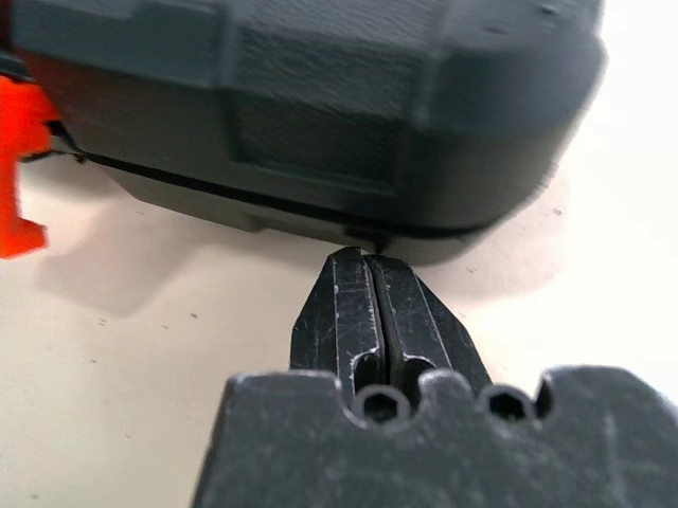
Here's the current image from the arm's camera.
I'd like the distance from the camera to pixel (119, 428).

About 10.6 cm from the camera.

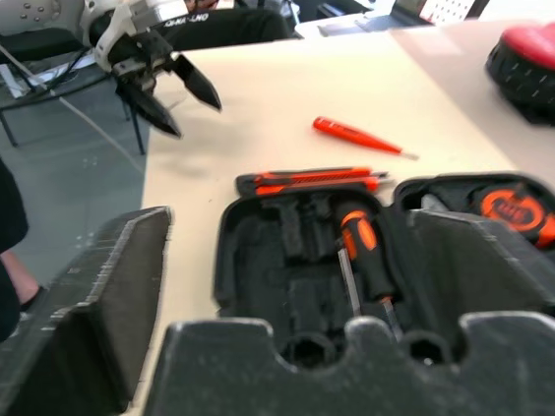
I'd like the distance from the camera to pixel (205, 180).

About 40.5 cm from the camera.

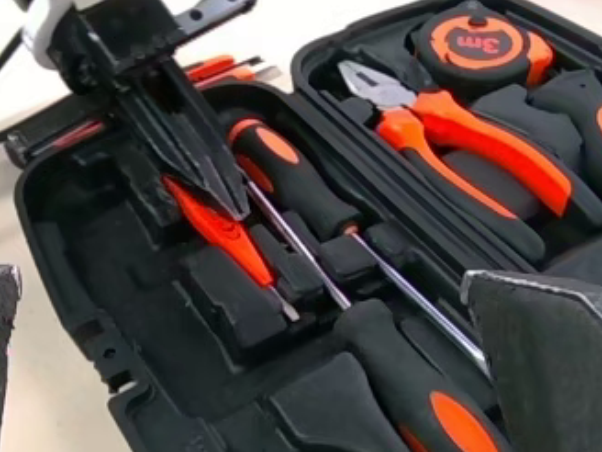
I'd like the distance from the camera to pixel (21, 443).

About 25.6 cm from the camera.

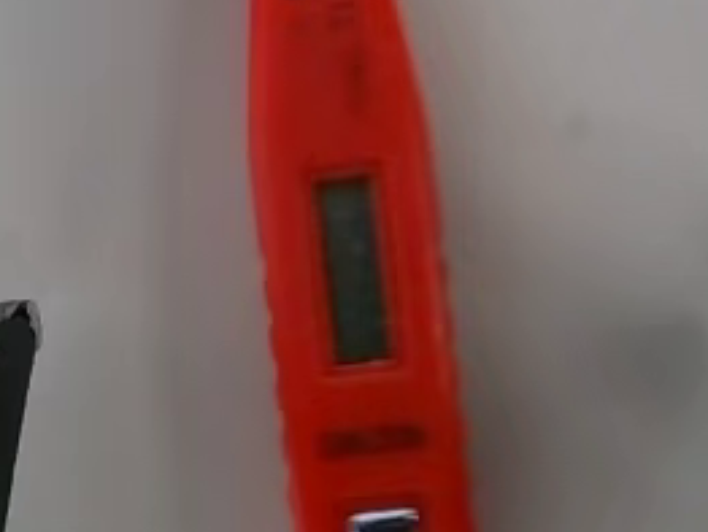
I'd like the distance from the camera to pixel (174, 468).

About 10.3 cm from the camera.

